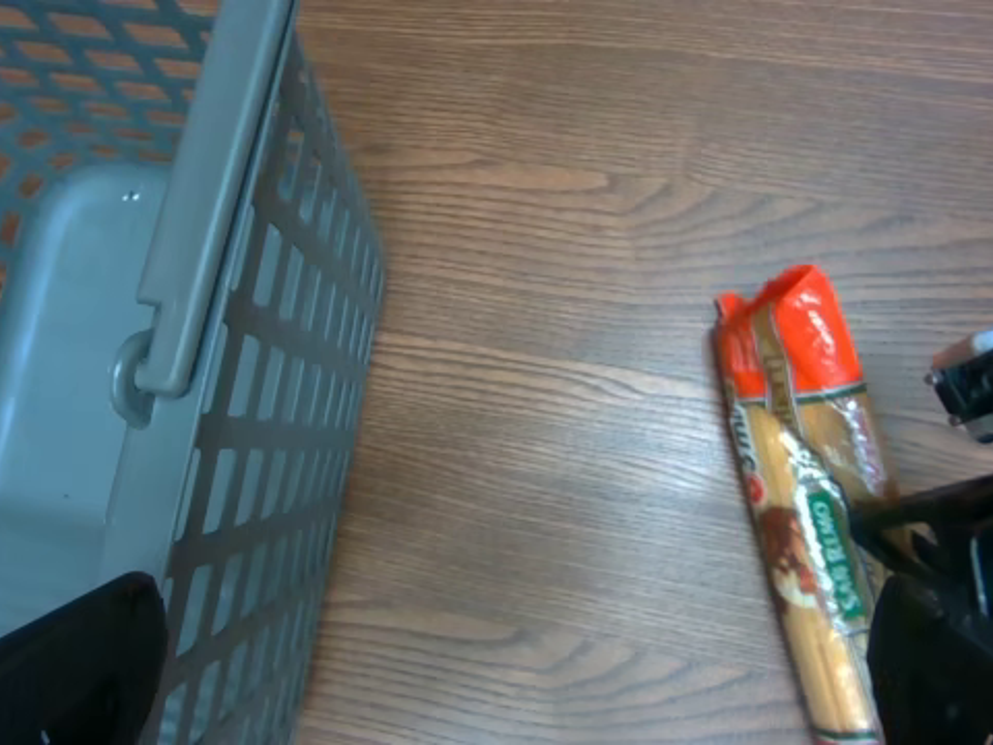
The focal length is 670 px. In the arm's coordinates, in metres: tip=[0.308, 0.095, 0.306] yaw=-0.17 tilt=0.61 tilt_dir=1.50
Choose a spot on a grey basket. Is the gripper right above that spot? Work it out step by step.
Grey basket: pixel (114, 267)
Where the gripper would land: (542, 509)
Gap right in the picture ≈ -0.282 m
Gap up in the picture ≈ 0.153 m
Picture right, in the arm's axes = (cos(yaw), sin(yaw)) = (cos(-0.17), sin(-0.17)) = (0.986, -0.169)
Picture up, in the arm's axes = (-sin(yaw), cos(yaw)) = (0.169, 0.986)
Move = gap right × picture right + gap up × picture up = -0.282 × (0.986, -0.169) + 0.153 × (0.169, 0.986) = (-0.252, 0.199) m
Goal = tip + move = (0.308, 0.095) + (-0.252, 0.199) = (0.056, 0.294) m
Length of the move = √((-0.252)² + 0.199²) = 0.321 m
Lined up (within 0.02 m)? 0.321 ≥ 0.02, so no
